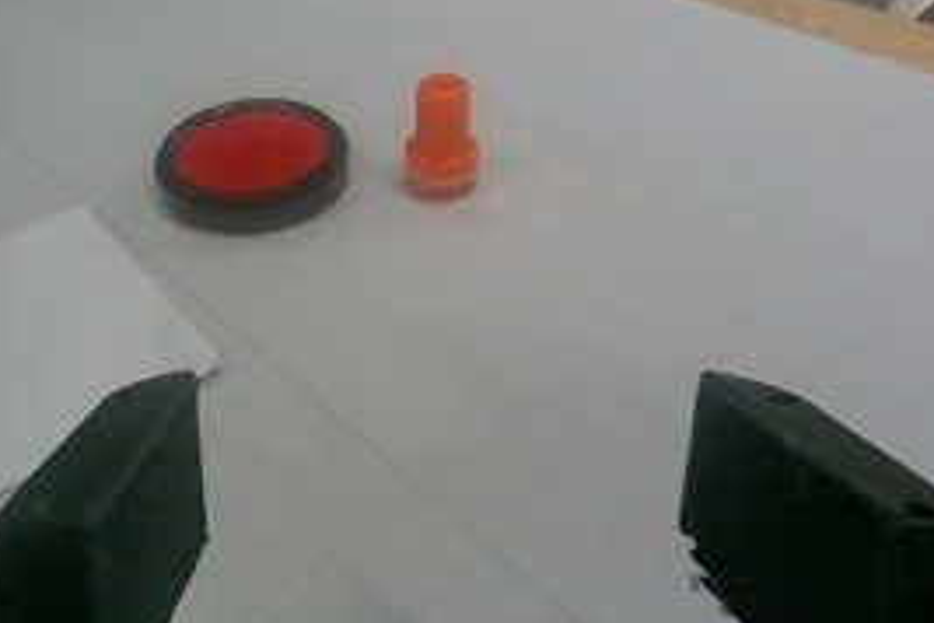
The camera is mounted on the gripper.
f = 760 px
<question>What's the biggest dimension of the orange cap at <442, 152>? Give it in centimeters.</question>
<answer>roughly 4.0 centimetres</answer>
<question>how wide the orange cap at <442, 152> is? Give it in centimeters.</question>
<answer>roughly 2.1 centimetres</answer>
